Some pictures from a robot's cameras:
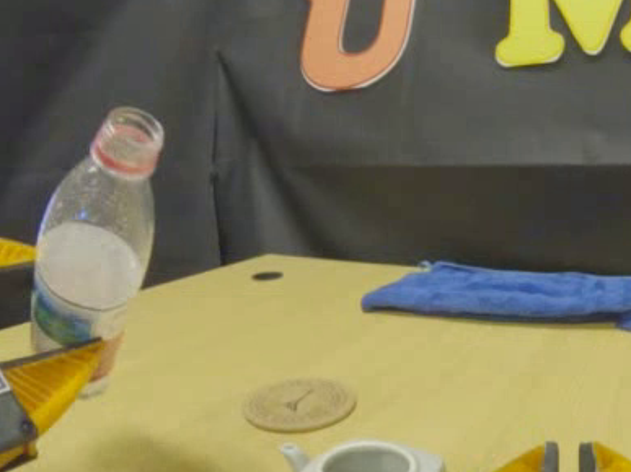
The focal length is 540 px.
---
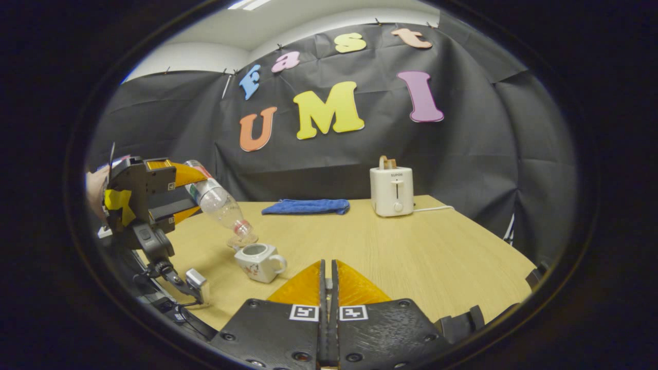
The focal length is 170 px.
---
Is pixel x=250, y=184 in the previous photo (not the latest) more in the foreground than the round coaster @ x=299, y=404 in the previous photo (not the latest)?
no

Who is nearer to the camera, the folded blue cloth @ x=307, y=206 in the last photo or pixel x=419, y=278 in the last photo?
pixel x=419, y=278 in the last photo

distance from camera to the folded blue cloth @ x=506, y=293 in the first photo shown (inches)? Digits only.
22.2

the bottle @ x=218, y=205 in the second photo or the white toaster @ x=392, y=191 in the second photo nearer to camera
bottle

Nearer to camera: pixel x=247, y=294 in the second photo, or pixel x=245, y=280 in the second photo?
pixel x=247, y=294 in the second photo

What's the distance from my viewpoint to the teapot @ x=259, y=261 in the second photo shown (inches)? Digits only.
7.9

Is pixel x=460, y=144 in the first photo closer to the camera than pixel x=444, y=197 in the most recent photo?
no

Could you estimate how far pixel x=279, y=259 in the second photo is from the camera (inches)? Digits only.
8.5

